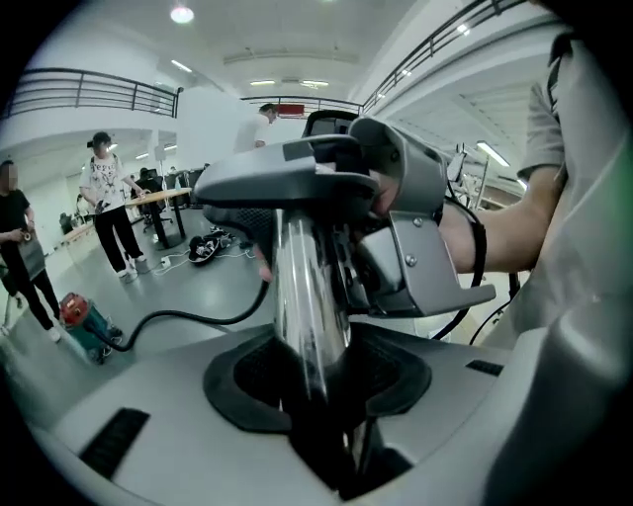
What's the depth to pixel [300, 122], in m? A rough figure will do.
about 4.24 metres
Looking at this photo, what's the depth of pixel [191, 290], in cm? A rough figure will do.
about 113 centimetres
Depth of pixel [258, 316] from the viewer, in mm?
about 1035 millimetres
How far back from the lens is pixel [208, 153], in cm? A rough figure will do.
about 306 centimetres
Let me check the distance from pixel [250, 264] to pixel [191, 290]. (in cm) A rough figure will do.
about 66 centimetres
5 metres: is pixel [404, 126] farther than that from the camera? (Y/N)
N
